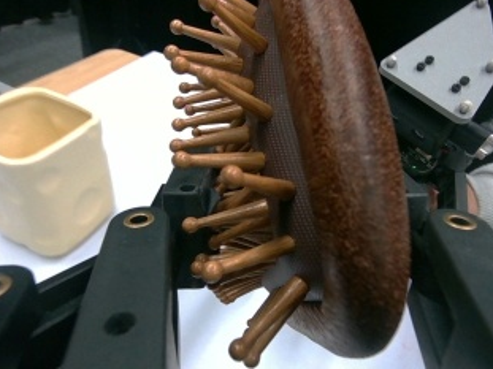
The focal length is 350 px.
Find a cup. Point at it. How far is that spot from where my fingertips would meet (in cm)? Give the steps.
Where the fingertips would meet: at (285, 185), depth ~ 11.2 cm
Cup: at (22, 140), depth ~ 28.7 cm
Forward = object depth - fingertip depth = 28.7 - 11.2 = 17.5 cm
Right of the fingertips ~ -20.5 cm
Down from the fingertips ~ -3.5 cm
Straight-line distance = sqrt(forward**2 + right**2 + down**2) = sqrt(17.5**2 + (-20.5)**2 + (-3.5)**2) = 27.2 cm
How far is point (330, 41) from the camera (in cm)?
6.3
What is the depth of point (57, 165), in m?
0.24
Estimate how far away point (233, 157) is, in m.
0.08
